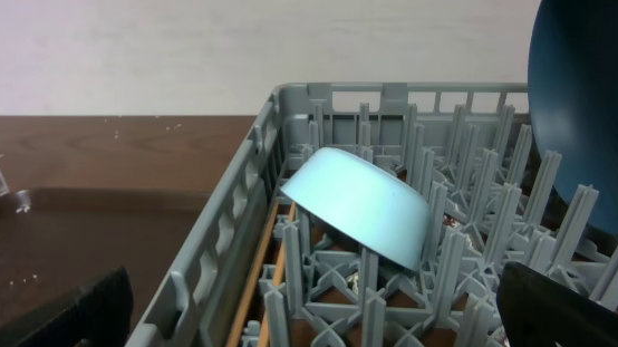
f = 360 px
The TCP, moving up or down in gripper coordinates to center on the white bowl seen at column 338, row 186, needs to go 0.041 metres down.
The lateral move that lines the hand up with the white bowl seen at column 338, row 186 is 0.015 metres right.
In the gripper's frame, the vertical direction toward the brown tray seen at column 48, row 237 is down.
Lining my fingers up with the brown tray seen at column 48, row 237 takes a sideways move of 0.274 metres left.
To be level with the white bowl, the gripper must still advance 0.136 metres.
